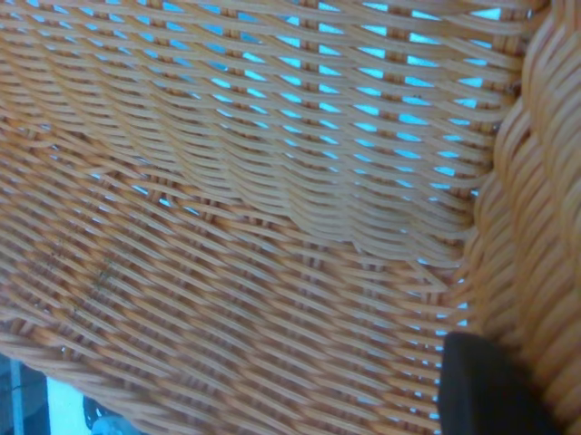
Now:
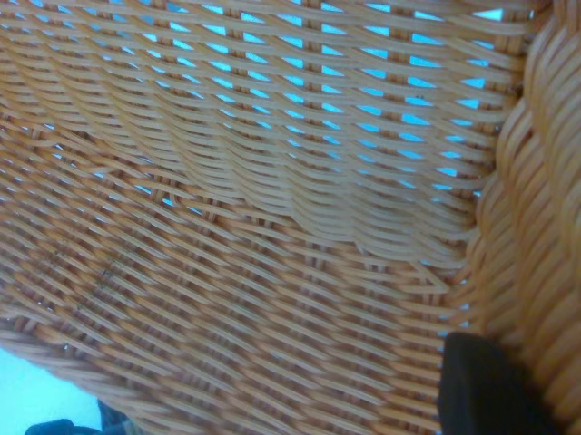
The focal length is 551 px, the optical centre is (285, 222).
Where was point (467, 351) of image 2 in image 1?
on the gripper
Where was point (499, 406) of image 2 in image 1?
on the gripper
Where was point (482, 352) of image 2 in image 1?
on the gripper
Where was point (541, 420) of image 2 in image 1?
on the gripper
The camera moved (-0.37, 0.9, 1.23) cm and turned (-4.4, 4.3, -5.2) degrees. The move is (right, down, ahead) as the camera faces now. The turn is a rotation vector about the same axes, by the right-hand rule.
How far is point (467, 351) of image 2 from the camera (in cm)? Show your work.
Match in image 1: it moves with the camera, so can't triangulate
Depth ≈ 11.0 cm
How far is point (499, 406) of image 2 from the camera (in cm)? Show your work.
Match in image 1: it moves with the camera, so can't triangulate
Depth ≈ 8.9 cm
